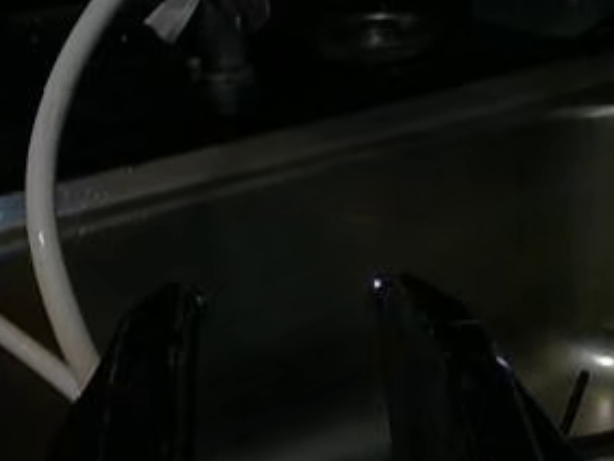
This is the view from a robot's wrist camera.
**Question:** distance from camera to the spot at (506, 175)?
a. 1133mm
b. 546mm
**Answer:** b

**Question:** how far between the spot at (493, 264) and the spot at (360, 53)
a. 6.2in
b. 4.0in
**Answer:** a

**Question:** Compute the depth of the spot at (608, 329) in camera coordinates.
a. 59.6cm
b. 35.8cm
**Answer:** a

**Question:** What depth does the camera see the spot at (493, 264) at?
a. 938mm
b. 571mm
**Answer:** b

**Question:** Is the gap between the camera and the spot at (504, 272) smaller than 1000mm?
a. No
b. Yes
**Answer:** b

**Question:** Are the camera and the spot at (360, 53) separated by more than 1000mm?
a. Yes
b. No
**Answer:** b

